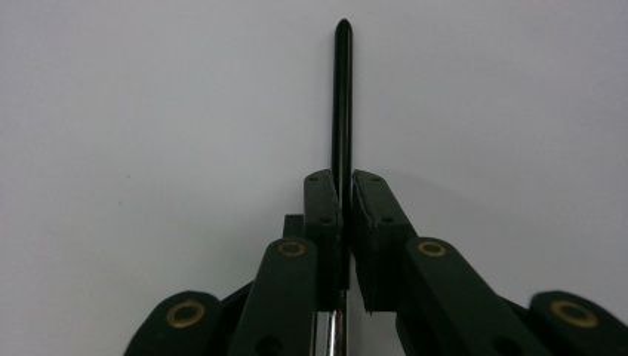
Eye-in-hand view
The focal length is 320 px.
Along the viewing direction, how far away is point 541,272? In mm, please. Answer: about 105mm
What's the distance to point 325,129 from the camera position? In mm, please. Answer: about 118mm
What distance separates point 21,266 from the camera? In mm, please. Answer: about 106mm
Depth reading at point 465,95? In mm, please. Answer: about 122mm
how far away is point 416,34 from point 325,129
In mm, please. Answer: about 56mm
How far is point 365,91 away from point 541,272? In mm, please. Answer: about 86mm
